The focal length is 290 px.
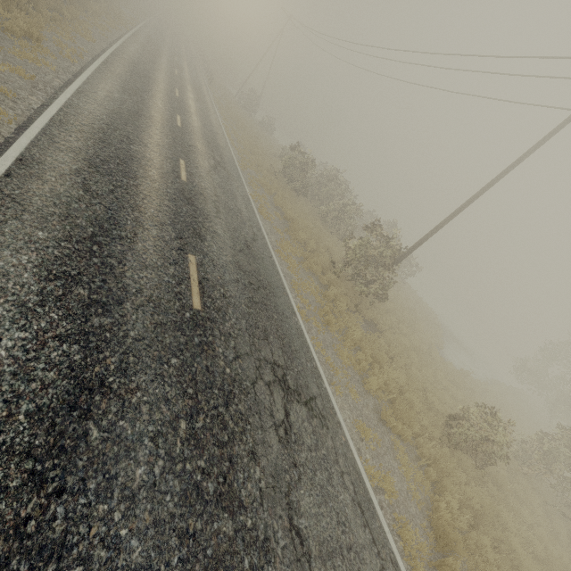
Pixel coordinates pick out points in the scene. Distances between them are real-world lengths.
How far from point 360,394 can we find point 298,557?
5.06m

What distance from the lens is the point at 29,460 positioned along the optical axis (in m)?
2.83

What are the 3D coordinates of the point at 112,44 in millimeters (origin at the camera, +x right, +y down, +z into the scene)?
(-9958, -13921, 16469)

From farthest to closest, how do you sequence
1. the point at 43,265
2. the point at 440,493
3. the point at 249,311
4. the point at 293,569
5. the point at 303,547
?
the point at 440,493 > the point at 249,311 > the point at 43,265 > the point at 303,547 > the point at 293,569

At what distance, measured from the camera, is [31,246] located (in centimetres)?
443

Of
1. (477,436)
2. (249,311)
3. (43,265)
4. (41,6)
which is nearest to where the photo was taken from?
(43,265)

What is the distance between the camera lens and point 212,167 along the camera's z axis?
505 inches

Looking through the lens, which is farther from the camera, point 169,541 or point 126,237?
point 126,237

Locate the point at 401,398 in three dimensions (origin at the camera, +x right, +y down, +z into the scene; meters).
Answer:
(4.04, 3.92, 9.91)

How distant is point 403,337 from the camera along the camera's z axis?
14.5 meters

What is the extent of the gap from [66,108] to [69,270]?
649 cm

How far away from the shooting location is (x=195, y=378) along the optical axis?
4.70 meters

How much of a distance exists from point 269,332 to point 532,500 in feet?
41.0

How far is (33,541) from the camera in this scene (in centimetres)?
251

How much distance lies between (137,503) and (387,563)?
4454 millimetres

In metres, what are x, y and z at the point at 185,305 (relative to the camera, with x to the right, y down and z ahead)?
(-2.00, 0.40, 5.69)

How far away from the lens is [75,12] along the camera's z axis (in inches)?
571

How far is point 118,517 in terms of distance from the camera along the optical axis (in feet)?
9.69

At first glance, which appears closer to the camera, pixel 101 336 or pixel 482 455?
pixel 101 336

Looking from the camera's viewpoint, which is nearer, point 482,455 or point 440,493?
point 440,493

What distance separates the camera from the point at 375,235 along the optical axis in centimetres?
1366

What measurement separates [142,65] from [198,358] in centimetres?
2015
